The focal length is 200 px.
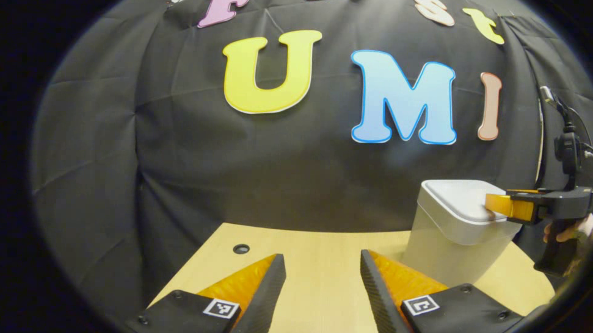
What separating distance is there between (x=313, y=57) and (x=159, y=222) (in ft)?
3.60

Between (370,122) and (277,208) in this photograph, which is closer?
(370,122)

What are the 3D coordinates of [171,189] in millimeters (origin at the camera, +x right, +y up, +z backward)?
(-563, -113, -743)

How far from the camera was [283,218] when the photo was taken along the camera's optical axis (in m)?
0.69

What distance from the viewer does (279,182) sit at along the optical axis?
0.66 metres

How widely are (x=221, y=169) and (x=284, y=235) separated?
358 mm

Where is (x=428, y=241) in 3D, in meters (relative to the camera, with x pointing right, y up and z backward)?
(0.280, -0.185, -0.322)

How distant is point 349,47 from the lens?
520 mm

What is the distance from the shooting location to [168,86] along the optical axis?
646 millimetres

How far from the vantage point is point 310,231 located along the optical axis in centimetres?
68.8

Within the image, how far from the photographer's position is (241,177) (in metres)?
0.67

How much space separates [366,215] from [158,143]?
0.92 meters

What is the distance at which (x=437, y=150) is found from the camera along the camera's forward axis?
0.53 m

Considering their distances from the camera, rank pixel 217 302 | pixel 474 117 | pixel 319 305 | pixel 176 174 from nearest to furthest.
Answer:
pixel 217 302 < pixel 319 305 < pixel 474 117 < pixel 176 174

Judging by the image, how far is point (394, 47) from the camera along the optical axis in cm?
48.9

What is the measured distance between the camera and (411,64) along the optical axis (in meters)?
0.49

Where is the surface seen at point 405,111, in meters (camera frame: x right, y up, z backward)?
(0.334, 0.201, -0.520)

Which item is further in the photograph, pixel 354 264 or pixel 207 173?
pixel 207 173

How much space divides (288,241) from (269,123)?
0.46 metres

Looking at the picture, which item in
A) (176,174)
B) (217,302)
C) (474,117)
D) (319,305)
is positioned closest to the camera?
(217,302)

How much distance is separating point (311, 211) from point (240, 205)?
26.7cm

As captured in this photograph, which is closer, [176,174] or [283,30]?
[283,30]

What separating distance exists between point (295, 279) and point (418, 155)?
581mm
